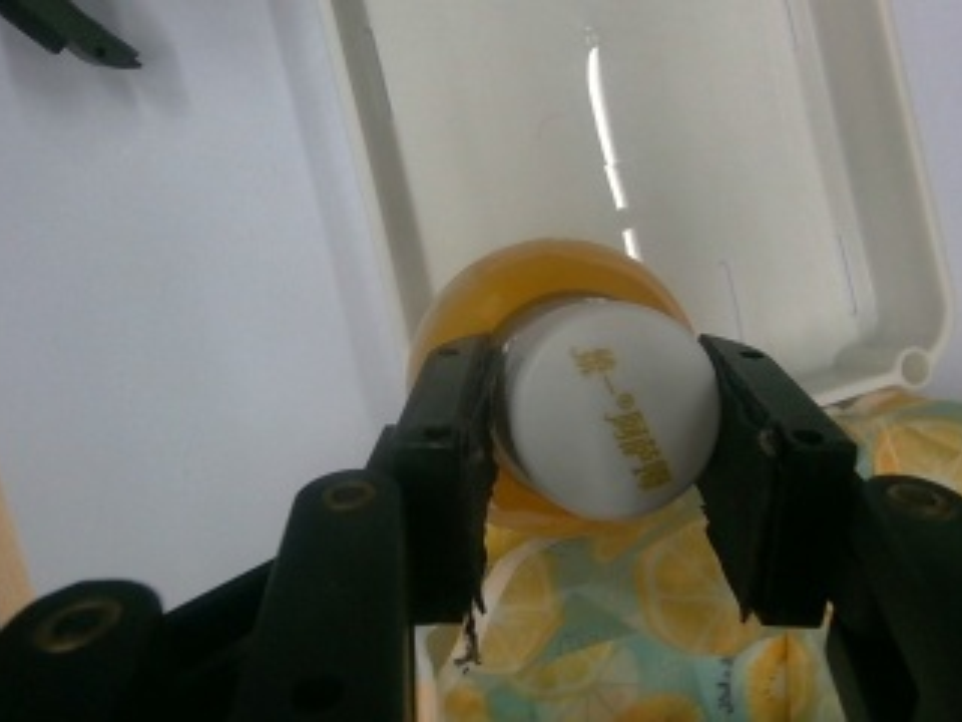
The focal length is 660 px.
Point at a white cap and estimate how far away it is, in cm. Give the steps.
Pixel: (611, 398)
Opposite edges: (500, 410), (716, 410)
Size in the image = 716 - 500 = 216 px
Physical size ≈ 3.0 cm
Distance from the camera = focal length * physical size / size in the image = 660 * 3.0 / 216 = 9.2 cm
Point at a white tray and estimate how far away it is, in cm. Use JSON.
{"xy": [747, 178], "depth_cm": 26.9}
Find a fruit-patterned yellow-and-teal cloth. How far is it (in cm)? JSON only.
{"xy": [614, 657], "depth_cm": 25.5}
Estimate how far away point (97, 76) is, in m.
0.228
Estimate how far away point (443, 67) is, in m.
0.248
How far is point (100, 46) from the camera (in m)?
0.206
